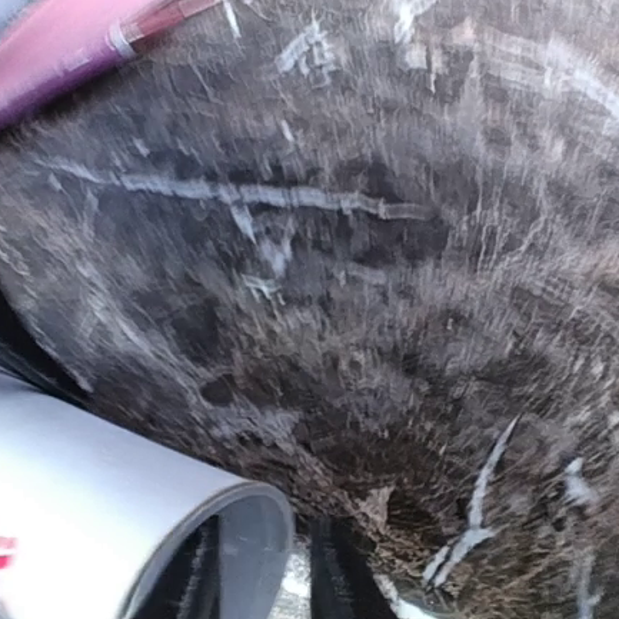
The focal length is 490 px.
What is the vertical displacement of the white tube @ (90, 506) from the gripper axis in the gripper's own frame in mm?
12 millimeters up
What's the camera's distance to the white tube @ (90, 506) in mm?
approximately 85 millimeters
